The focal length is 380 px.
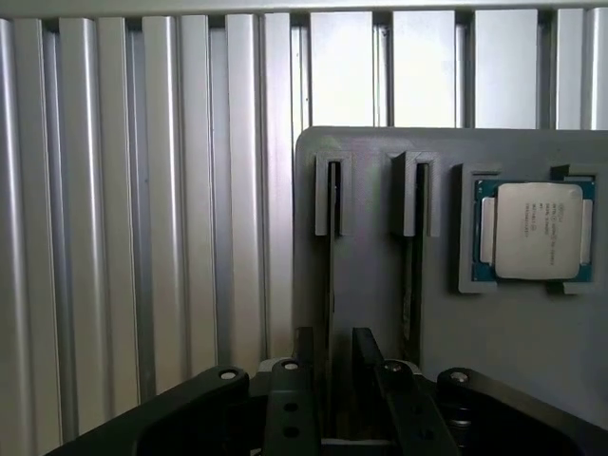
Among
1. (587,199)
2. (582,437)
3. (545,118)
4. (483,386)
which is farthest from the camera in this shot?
(545,118)

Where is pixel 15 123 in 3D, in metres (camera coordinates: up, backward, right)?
(0.054, -0.183, -0.142)

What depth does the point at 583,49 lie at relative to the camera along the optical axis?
0.592ft

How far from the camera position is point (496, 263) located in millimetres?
162

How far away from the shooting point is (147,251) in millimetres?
186

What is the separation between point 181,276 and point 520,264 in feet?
0.514

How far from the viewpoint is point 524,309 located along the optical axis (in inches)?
6.95

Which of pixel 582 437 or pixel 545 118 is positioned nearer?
pixel 582 437

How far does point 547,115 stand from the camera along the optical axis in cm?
18.3

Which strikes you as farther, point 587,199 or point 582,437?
point 587,199

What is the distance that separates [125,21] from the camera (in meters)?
0.181

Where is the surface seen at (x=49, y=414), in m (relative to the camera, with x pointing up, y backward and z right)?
(-0.092, -0.187, -0.128)

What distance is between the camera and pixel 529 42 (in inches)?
7.06

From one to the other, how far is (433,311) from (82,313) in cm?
17.2

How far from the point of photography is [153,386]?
18.8cm

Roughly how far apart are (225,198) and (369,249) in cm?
7.4

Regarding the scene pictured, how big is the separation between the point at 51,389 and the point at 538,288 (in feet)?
0.802

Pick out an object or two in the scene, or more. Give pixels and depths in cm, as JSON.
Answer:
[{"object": "ram", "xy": [330, 275], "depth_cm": 16.2}]
